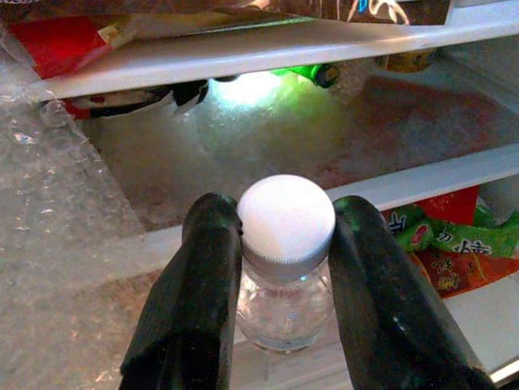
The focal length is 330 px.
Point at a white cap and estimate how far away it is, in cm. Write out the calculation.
Position in the image: (285, 211)
Edges: (280, 174), (295, 280)
Size in the image = √((295 − 280)² + (280 − 174)²) = 107 px
Physical size ≈ 3.0 cm
Depth = focal length × physical size / size in the image = 330 × 3.0 / 107 = 9.3 cm
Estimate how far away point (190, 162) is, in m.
0.35
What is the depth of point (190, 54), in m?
0.14
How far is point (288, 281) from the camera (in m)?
0.09
